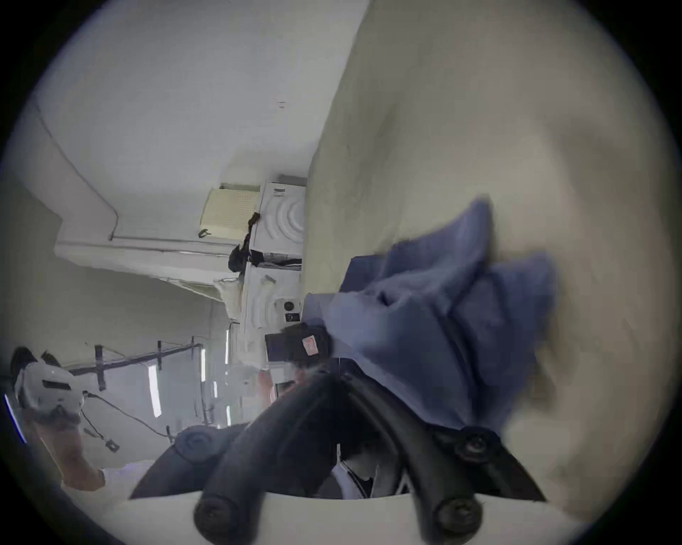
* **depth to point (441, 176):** 12 cm
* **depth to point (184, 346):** 296 cm
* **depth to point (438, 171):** 12 cm
